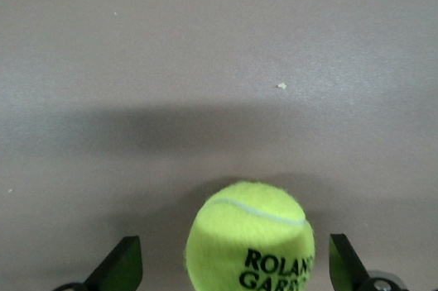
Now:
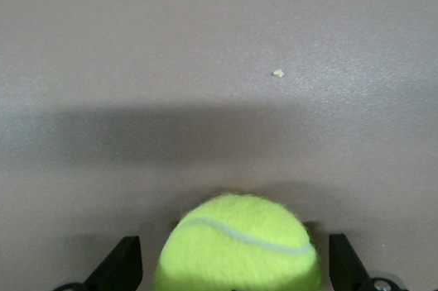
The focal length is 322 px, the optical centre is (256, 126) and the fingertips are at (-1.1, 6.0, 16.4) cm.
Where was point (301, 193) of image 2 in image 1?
[299, 182]
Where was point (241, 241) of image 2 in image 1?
[254, 214]
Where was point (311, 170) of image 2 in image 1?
[308, 164]
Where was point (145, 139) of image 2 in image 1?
[160, 135]
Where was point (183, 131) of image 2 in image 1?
[196, 129]
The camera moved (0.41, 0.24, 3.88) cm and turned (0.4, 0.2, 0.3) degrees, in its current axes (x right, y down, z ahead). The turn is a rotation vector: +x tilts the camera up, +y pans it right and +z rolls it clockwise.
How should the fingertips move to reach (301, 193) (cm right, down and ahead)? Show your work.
Match in image 1: (299, 182)
Lens distortion: small
Corrected for the turn = (299, 182) rotated by (-0.4, -0.2, -0.3) degrees = (298, 184)
Disparity in y = 184 - 193 = -9 px, too small to triangulate
Depth by eye ~ 15.9 cm
Right of the camera = (x - centre x) * depth / focal length = (301 - 256) * 15.9 / 322 = 2.2 cm
Down from the camera = (y - centre y) * depth / focal length = (193 - 126) * 15.9 / 322 = 3.3 cm
Offset = (right, down, depth) - fingertips = (2.2, 3.3, 15.9) - (-1.1, 6.0, 16.4) = (3.3, -2.7, -0.5) cm
If I closed now, would that point be between the fingertips? no
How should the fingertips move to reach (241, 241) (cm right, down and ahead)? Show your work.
Match in image 1: (254, 214)
Lens distortion: small
Corrected for the turn = (254, 214) rotated by (-0.4, -0.2, -0.3) degrees = (253, 216)
Disparity in y = 216 - 241 = -25 px
Pixels from centre = 216 - 126 = 90 px
Depth = (focal length * move down - pixels from centre * move ahead) / disparity = (322 * 0.24 - 90 * 3.88) / (-25) = (77.28 - 349.2) / (-25) = -271.92 / (-25) = 10.9 cm
Right of the camera = (x - centre x) * depth / focal length = (241 - 256) * 10.9 / 322 = -0.5 cm
Down from the camera = (y - centre y) * depth / focal length = (241 - 126) * 10.9 / 322 = 3.9 cm
Offset = (right, down, depth) - fingertips = (-0.5, 3.9, 10.9) - (-1.1, 6.0, 16.4) = (0.6, -2.1, -5.5) cm
If I closed now, would that point be between the fingertips? no
